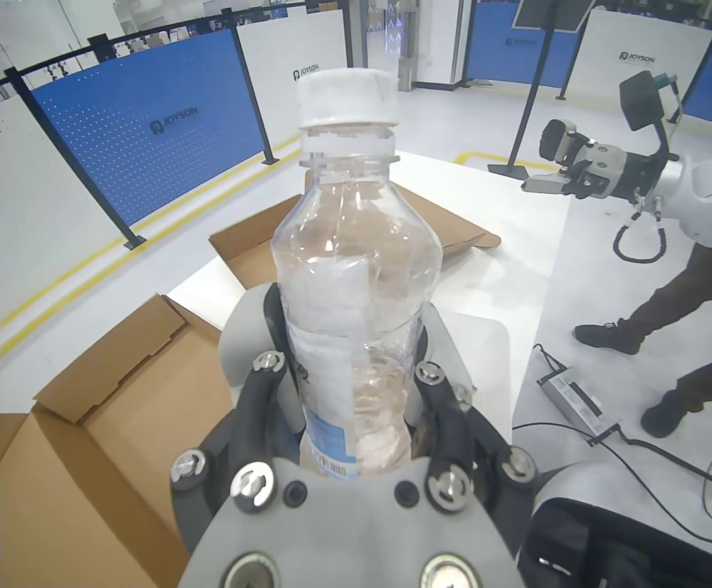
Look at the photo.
Q1. Need the closer of the white cap @ (346, 99) and the point at (188, 94) to the camera.
A1. the white cap @ (346, 99)

Q2. Which has the larger depth value, the point at (125, 436) or the bottle @ (356, 290)?
A2. the point at (125, 436)

Q3. Give the depth of the point at (518, 270) relative to the camera. Measure in m. Roughly is fine.
A3. ~0.49 metres

Q4. Estimate how far from the lens the point at (206, 208) is. Measure in m. Roughly is fine.
A4. ~2.19 metres

Q5. distance camera the point at (113, 240)
Measure in m. Roughly is fine.
A5. ~1.90 metres

